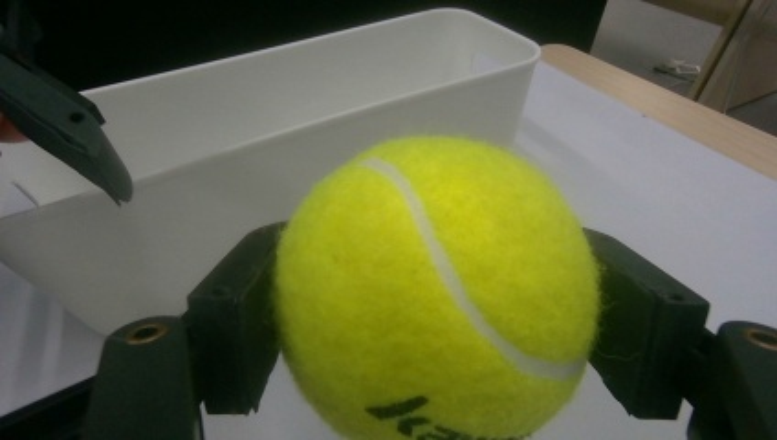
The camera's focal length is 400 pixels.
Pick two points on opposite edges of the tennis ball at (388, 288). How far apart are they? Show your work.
Physical size ~ 5.0 cm
Opposite edges: (275, 288), (596, 288)
Apparent size = 596 - 275 = 321 px
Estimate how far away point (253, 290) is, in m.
0.062
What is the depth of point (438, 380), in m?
0.052
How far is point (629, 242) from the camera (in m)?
0.243
